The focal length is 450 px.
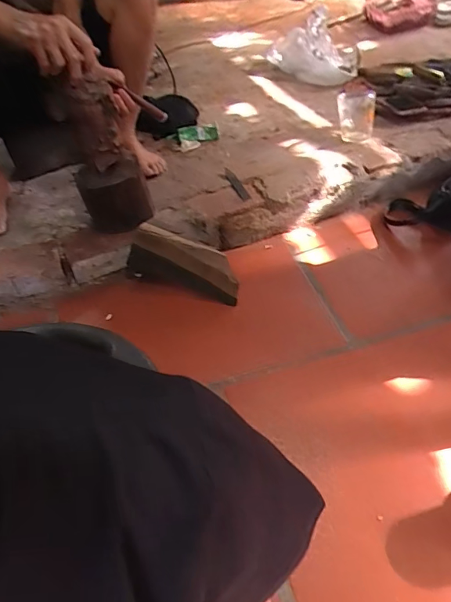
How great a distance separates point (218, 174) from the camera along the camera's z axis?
42.08 inches

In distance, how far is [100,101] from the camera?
0.748 metres

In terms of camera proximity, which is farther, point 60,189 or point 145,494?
point 60,189

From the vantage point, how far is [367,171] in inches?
40.58

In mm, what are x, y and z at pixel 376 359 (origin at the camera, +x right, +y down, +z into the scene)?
(251, 98, 755)

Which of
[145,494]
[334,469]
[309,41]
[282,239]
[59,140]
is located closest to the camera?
[145,494]

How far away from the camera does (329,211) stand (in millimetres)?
1034

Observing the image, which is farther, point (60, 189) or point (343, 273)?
point (60, 189)

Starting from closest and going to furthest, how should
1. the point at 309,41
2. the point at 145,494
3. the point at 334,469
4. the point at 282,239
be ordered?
the point at 145,494, the point at 334,469, the point at 282,239, the point at 309,41

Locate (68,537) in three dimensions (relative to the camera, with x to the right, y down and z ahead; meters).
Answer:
(-0.060, 0.090, 0.173)

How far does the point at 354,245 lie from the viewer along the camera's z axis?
97.9 centimetres

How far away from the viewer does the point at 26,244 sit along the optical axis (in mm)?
965

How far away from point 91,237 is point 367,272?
1.896 ft

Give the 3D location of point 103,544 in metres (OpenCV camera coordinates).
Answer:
(-0.047, 0.094, 0.174)

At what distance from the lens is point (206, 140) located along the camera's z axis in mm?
1255

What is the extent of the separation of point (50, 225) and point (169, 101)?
550 millimetres

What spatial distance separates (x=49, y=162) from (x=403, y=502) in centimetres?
112.1

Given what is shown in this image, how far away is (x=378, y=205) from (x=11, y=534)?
1049 millimetres

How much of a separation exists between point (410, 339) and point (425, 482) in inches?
10.06

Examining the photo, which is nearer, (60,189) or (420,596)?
(420,596)

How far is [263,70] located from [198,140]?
67.4 centimetres

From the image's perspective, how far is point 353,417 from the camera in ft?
2.243

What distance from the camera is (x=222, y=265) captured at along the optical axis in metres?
0.839
